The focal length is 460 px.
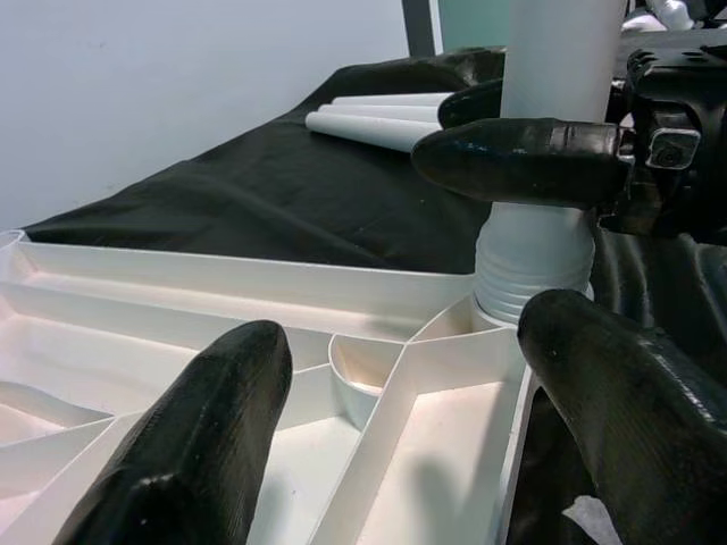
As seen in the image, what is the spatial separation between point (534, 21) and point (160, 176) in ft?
1.822

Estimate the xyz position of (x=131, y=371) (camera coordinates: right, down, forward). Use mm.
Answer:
(-145, 58, 277)

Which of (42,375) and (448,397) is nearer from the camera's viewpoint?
(448,397)

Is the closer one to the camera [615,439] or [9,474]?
[615,439]

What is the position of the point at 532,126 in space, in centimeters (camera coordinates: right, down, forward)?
(5.2, -4.8, 14.9)

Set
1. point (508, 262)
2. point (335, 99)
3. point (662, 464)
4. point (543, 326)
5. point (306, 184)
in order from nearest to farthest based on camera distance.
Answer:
point (662, 464) → point (543, 326) → point (508, 262) → point (306, 184) → point (335, 99)

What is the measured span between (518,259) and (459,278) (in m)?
0.044

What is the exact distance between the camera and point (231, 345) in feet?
0.275

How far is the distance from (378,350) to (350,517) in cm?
7.4

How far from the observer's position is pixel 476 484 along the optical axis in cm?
17.1

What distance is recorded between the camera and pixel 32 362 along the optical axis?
0.305m

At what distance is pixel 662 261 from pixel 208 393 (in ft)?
0.922

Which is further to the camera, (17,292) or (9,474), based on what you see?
(17,292)

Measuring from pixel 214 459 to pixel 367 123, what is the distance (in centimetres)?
50.4

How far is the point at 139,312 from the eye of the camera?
29.9 cm

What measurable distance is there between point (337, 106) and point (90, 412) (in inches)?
19.73

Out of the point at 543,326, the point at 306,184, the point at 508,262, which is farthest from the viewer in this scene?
the point at 306,184

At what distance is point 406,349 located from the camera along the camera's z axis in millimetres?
205

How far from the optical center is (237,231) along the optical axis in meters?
0.421

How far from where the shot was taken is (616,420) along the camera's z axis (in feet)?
0.233

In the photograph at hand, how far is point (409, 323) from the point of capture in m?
0.257

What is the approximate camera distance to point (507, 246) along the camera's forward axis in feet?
0.633

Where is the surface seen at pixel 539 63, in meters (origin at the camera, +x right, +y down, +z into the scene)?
(0.055, -0.069, 0.149)
